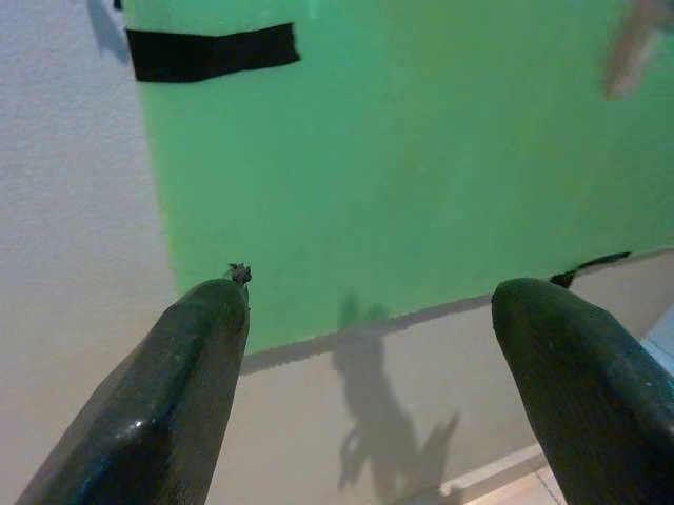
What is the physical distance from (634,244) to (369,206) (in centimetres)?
32.2

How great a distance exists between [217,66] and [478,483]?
772 mm

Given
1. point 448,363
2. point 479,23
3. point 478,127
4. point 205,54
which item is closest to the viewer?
point 205,54

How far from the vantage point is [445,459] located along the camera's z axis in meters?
0.630

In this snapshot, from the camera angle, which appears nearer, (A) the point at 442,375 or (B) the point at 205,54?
(B) the point at 205,54

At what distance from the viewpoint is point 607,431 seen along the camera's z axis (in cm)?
6.2

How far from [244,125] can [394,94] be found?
0.083 meters

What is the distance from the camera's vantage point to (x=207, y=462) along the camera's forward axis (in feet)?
0.240

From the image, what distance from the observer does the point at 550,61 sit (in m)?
0.261

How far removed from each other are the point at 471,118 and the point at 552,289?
0.200 metres

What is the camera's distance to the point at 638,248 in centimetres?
44.1

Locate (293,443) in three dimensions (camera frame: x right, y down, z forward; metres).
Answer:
(-0.047, 0.191, 0.427)

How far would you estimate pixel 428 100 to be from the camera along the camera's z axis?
0.244 meters

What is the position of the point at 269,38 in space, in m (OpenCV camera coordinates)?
(-0.033, -0.097, 0.194)

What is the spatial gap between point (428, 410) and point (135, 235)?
394 mm

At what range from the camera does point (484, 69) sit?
24.7 cm

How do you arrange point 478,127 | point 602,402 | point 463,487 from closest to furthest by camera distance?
point 602,402 → point 478,127 → point 463,487

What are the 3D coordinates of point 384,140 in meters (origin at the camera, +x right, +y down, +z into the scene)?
(0.026, -0.064, 0.249)

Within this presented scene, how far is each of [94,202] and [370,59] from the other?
158 millimetres

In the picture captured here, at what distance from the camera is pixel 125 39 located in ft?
0.590

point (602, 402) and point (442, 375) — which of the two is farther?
point (442, 375)

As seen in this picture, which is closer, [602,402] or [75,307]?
[602,402]

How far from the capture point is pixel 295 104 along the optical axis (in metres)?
0.217
